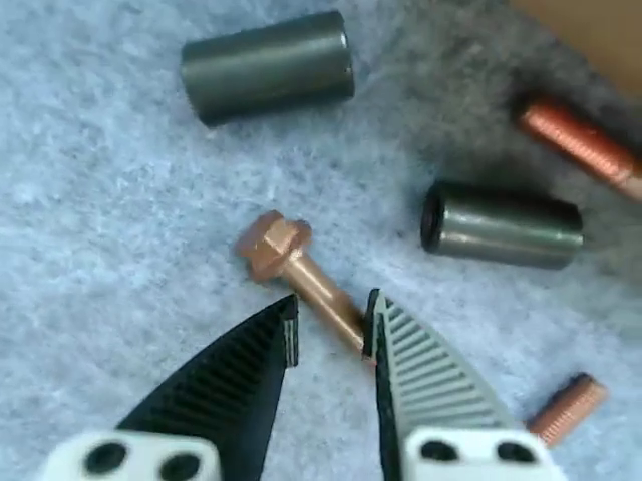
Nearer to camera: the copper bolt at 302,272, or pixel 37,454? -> copper bolt at 302,272
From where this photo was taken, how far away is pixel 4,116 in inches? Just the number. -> 4.2
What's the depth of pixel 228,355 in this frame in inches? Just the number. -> 4.0
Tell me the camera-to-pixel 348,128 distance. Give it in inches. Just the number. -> 4.3
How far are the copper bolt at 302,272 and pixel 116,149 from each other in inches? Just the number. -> 2.2
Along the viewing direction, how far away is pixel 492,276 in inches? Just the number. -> 4.9
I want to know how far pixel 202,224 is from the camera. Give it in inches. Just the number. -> 4.7
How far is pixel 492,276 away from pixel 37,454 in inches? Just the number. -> 6.1
